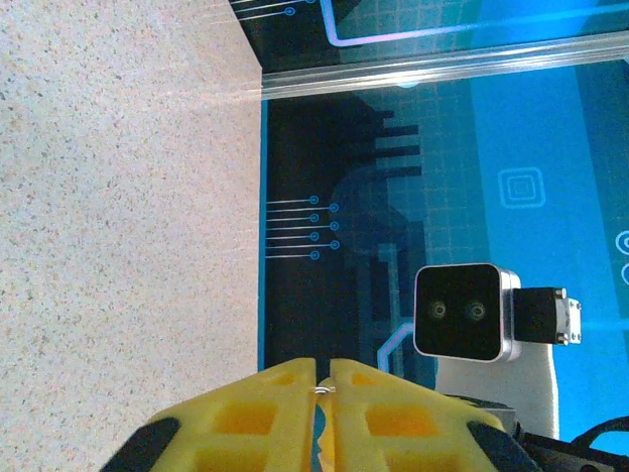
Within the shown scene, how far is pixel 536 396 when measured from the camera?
159 mm

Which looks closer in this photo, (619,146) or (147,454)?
(147,454)

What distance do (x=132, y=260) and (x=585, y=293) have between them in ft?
2.27

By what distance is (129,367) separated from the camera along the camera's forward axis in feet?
1.09

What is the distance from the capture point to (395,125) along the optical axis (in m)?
0.78

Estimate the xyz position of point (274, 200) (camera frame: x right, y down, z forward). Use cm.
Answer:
(-8.0, -7.2, 79.2)

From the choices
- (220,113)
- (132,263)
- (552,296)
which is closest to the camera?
(552,296)

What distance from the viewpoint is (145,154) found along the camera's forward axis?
1.219 feet

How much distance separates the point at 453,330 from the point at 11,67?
29.3 cm

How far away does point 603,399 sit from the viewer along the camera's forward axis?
61.6 cm

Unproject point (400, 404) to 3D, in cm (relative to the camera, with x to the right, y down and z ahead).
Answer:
(1.5, 3.0, 6.9)

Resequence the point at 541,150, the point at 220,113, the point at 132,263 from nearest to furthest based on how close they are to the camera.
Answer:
the point at 132,263
the point at 220,113
the point at 541,150

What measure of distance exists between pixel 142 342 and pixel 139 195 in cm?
13.3

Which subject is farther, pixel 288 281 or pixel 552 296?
pixel 288 281

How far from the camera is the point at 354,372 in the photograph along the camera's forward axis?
3.18 inches

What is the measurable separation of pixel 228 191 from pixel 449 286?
1.462ft

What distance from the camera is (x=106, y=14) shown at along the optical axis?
0.33 meters

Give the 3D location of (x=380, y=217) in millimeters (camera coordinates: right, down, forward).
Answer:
(125, -35, 744)

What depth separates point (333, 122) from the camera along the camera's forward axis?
31.77 inches

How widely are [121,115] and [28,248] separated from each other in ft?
0.49

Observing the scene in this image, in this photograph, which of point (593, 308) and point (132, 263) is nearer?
point (132, 263)

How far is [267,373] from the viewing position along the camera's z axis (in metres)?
0.08

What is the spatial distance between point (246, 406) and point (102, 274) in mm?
281
